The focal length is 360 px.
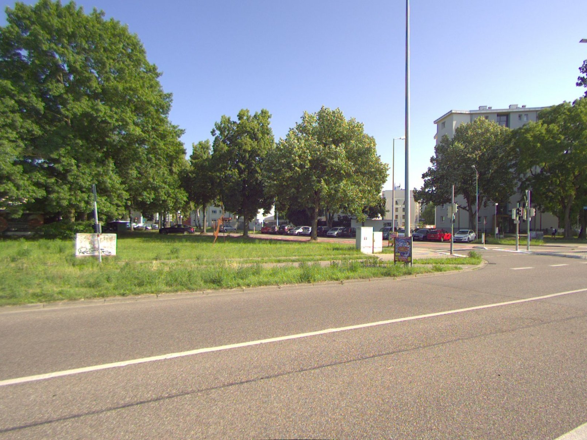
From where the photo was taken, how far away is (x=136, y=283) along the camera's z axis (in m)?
8.46

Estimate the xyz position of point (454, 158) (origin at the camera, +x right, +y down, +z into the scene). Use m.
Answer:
(24.71, -9.08, 55.21)

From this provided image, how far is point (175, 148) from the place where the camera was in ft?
141

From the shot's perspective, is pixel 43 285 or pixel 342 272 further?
pixel 342 272

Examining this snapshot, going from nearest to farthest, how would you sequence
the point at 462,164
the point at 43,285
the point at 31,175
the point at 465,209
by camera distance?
the point at 43,285, the point at 31,175, the point at 462,164, the point at 465,209

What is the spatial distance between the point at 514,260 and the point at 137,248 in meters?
19.3

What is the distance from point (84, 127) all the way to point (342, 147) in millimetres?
21504

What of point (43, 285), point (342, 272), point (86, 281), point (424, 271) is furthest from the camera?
point (424, 271)

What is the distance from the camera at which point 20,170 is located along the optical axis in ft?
97.0

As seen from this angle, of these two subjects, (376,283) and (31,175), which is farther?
(31,175)

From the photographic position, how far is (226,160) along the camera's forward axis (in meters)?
37.3

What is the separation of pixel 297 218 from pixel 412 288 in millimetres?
67977

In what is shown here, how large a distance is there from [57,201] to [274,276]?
1068 inches

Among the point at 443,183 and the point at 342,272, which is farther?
the point at 443,183

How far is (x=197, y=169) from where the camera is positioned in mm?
40807

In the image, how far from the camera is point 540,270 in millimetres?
12733

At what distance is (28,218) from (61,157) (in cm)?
1616

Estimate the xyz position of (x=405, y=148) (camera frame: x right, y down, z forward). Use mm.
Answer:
(4085, -2503, 13139)

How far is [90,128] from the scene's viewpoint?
3101cm

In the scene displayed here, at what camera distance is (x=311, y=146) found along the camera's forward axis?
94.6 feet

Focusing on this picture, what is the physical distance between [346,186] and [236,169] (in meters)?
13.4

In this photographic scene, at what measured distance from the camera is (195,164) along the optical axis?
40722 mm

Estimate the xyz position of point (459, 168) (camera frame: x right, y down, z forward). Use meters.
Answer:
(24.16, -7.24, 52.29)
